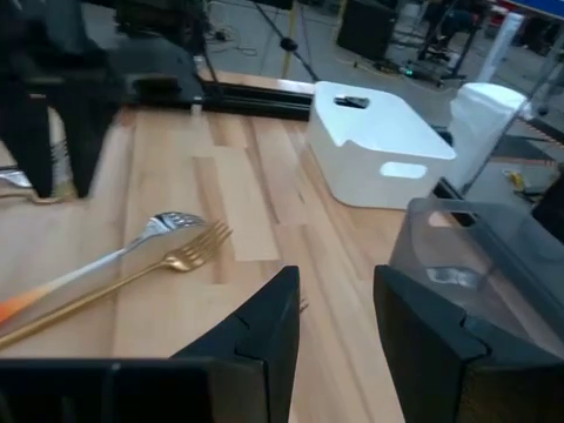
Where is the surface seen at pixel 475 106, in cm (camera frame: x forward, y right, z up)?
(201.2, 105.9, 57.5)

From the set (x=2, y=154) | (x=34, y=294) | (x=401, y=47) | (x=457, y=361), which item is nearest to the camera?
(x=457, y=361)

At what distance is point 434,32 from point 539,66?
1.791 m

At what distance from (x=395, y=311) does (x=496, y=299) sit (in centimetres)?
34.2

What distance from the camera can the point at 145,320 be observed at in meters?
0.278

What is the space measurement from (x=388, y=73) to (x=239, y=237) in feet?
13.838

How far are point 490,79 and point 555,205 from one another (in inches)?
117.66

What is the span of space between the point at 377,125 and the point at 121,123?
1.160ft

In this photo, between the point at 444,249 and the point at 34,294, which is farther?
the point at 444,249

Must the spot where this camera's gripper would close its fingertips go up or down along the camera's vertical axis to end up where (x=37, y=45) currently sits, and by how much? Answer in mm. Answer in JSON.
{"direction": "up", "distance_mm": 114}

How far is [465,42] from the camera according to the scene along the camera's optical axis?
14.180ft

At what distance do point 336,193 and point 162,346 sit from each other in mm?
262

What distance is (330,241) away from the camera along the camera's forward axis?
39.1cm

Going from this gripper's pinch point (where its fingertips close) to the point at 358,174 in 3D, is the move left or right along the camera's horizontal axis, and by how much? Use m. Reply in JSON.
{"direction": "right", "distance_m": 0.070}

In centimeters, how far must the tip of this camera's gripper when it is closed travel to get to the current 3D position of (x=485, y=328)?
4.6

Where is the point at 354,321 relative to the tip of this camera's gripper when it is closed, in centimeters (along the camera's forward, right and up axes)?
(20.6, 4.3, -7.3)

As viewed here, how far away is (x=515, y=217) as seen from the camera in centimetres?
36.0

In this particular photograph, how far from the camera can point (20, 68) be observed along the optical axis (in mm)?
235

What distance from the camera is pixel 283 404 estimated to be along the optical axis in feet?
0.252

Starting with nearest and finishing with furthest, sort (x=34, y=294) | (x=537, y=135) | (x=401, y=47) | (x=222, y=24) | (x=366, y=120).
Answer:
(x=34, y=294) → (x=366, y=120) → (x=537, y=135) → (x=222, y=24) → (x=401, y=47)

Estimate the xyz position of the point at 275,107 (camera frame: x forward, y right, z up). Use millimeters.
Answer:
(595, -9, 162)

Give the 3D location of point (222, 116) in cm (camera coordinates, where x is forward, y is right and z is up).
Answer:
(56.6, -8.6, 13.9)

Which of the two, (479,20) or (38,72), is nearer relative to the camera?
(38,72)

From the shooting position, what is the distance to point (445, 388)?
2.56 inches

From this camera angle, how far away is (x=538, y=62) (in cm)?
488.3

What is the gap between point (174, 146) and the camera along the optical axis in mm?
473

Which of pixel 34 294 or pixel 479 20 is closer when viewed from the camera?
pixel 34 294
